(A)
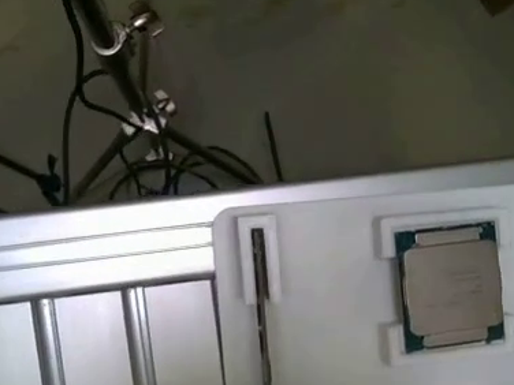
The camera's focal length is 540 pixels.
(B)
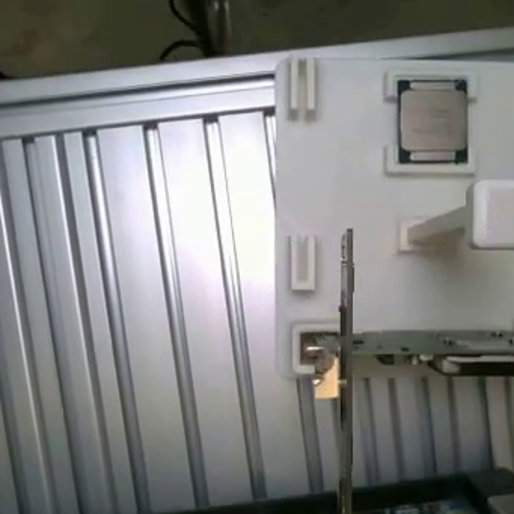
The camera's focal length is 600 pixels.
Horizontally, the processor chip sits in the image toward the right.
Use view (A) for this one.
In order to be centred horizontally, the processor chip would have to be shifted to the left.
